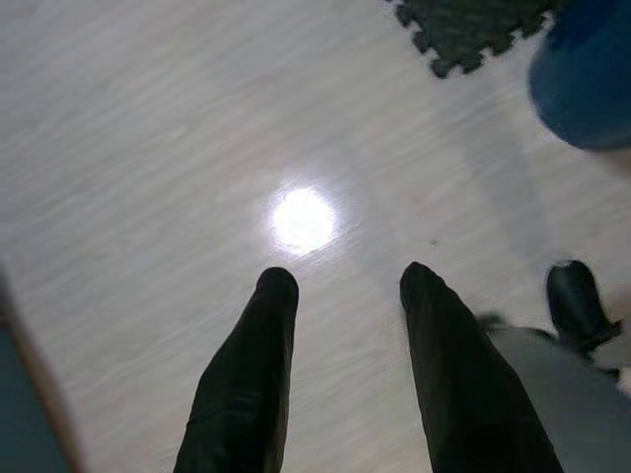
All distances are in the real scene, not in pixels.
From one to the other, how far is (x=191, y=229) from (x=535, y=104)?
55.5 centimetres

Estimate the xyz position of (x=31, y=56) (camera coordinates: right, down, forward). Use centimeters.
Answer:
(-59.5, -37.1, 82.0)

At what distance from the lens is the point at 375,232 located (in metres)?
0.610

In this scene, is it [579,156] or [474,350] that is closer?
[474,350]

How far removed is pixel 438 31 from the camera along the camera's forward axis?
593 millimetres

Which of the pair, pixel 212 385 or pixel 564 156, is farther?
pixel 564 156

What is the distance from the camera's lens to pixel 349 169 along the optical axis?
0.613 meters

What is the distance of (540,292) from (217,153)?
53.2 cm

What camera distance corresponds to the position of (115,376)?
663 millimetres

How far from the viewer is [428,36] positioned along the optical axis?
596 millimetres

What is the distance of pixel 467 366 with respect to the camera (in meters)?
0.067

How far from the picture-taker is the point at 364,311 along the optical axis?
61.2 centimetres

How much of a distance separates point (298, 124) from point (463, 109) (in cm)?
24.9

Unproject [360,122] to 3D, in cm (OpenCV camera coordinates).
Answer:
(6.1, -17.3, 61.0)

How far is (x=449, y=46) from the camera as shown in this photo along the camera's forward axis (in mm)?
594

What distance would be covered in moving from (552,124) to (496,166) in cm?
10.0

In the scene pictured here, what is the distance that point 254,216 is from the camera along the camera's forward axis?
0.631 metres

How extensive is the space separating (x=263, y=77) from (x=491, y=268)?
45.2cm

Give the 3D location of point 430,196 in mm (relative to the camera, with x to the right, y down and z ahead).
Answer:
(165, -60, 599)

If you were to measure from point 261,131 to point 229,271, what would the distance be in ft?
0.741
